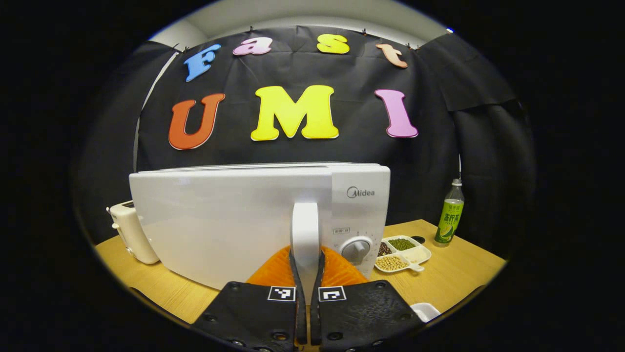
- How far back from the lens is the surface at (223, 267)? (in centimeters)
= 15.4
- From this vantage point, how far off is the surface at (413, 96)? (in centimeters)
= 52.4
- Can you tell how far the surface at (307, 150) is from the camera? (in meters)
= 0.550
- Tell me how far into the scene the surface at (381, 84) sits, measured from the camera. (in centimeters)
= 52.5
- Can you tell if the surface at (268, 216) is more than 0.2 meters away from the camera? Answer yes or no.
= no
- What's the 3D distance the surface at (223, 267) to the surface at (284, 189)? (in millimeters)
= 153
